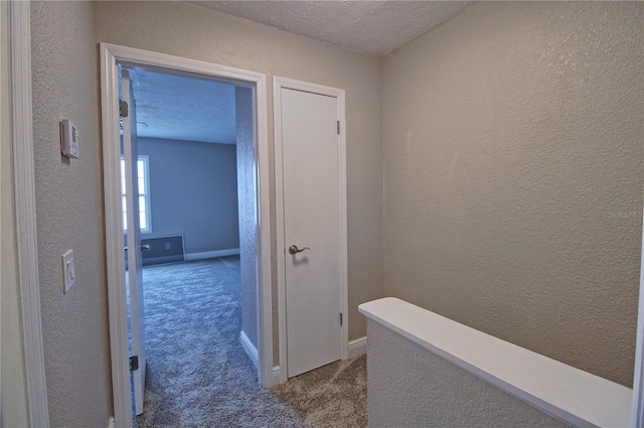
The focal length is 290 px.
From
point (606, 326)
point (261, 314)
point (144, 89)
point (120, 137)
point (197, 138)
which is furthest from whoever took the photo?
point (197, 138)

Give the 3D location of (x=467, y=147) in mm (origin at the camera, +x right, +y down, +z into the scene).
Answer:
(886, -405, 1747)

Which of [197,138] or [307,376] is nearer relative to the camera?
[307,376]

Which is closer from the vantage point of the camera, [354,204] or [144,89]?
[354,204]

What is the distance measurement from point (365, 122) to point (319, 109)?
43 cm

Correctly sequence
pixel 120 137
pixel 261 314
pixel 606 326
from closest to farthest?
pixel 606 326 → pixel 120 137 → pixel 261 314

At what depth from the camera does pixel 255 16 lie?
178 centimetres

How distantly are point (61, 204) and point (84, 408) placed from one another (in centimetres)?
74

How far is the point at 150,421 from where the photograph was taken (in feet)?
5.49

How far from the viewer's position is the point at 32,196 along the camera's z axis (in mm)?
623

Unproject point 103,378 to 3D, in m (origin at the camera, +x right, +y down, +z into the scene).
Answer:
(-1.10, 0.82, 1.44)

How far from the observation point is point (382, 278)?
96.5 inches

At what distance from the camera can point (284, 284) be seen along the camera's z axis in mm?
1998

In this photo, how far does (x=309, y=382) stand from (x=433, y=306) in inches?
40.2

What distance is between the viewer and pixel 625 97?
1.16m

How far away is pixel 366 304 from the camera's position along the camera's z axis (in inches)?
45.8

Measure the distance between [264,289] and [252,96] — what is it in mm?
1307

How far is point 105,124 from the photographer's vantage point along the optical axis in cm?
147

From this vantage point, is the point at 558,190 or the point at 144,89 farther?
the point at 144,89

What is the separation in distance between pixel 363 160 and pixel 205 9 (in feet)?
4.68

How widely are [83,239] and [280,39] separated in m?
1.64

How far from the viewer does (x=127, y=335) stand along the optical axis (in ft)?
5.11

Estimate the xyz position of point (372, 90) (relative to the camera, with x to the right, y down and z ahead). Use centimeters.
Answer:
(41, -101, 233)
